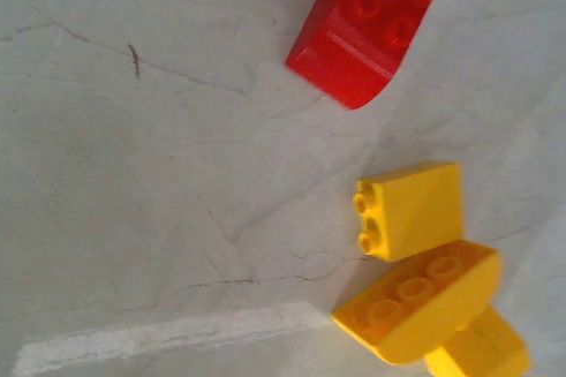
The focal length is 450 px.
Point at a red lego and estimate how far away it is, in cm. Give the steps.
Location: (364, 24)
Opposite edges: (316, 1), (409, 47)
Size in pixels = √((409 - 316)² + (47 - 1)²) = 104 px
Actual size ≈ 3.5 cm
Distance from the camera = focal length · actual size / size in pixels = 450 · 3.5 / 104 = 15.1 cm
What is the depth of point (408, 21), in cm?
14.8
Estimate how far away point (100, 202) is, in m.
0.14
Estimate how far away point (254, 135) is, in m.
0.16
